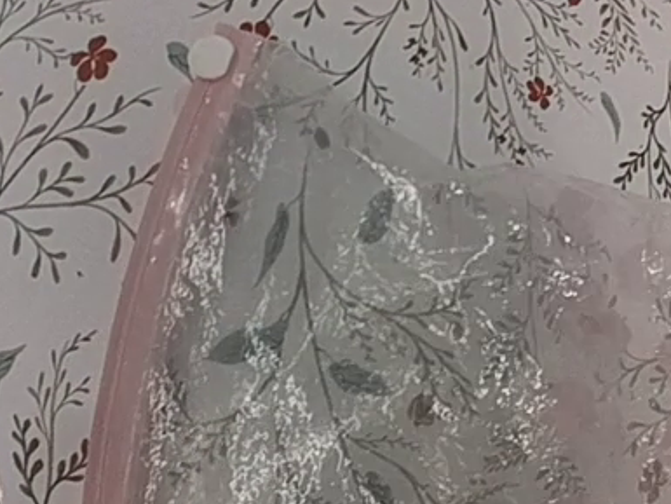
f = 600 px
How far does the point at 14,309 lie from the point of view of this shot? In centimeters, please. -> It's 18.7 cm away.
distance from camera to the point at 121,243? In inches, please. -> Maybe 7.8 in.
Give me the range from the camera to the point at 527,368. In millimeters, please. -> Roughly 218 mm.
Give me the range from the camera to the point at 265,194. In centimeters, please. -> Somewhere near 21.1 cm.
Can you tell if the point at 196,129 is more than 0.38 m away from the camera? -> No.
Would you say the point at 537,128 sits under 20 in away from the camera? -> Yes.
